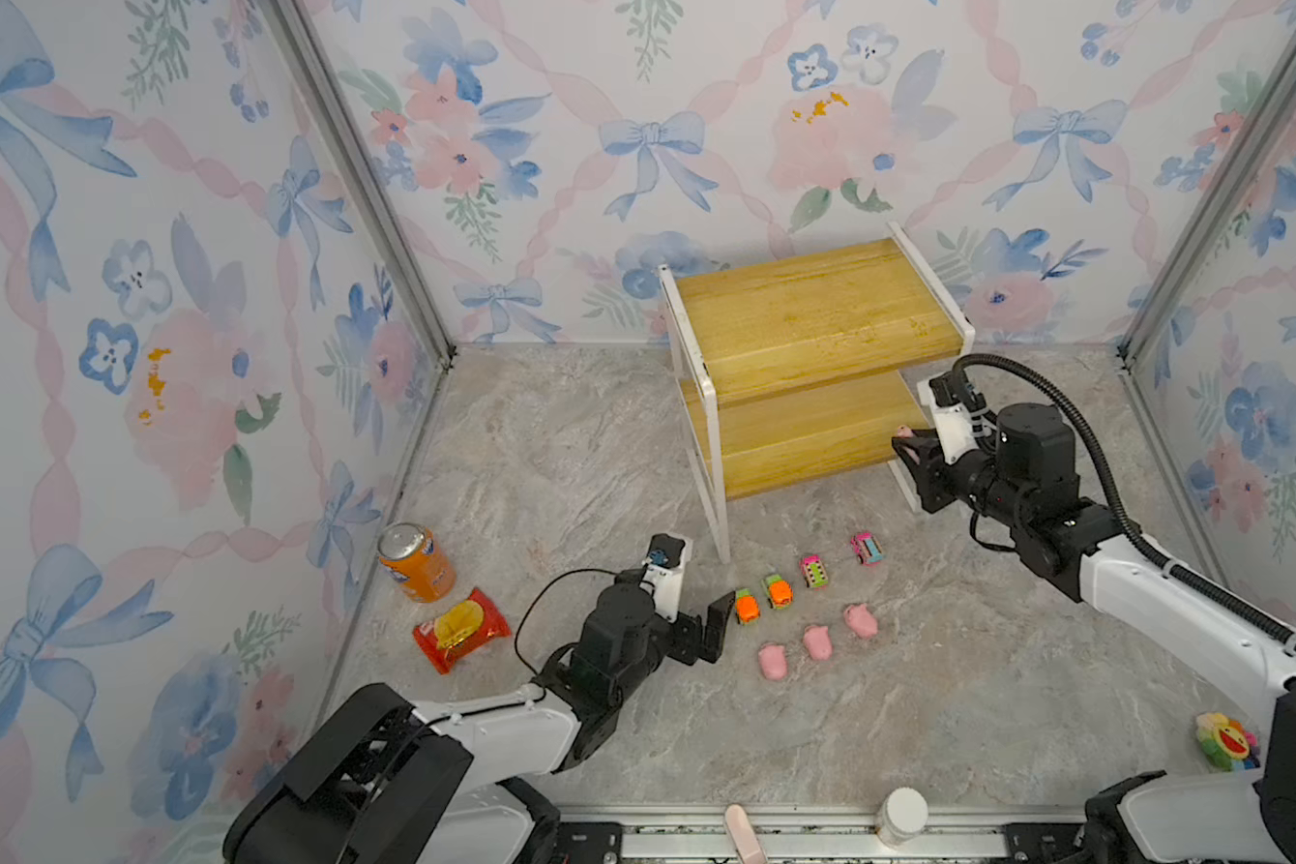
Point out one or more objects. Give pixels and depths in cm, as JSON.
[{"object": "white bottle cap", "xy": [904, 815], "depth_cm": 71.6}]
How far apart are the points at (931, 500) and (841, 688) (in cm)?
27.5
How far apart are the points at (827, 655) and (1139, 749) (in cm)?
36.9
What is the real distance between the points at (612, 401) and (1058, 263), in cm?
73.7
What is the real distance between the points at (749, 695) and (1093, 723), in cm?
40.6
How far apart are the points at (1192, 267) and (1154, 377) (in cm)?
20.3
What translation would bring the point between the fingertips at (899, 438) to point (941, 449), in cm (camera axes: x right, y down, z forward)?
2.1, 0.9, -10.3
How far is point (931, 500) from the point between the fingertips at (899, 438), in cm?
11.0
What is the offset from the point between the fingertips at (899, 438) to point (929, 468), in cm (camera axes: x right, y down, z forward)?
0.8, 2.9, -10.9
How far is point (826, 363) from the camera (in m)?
0.754
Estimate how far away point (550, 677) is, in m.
0.701
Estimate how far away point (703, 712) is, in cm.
85.7
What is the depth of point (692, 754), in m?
0.829
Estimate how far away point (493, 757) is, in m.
0.536
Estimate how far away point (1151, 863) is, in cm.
63.8
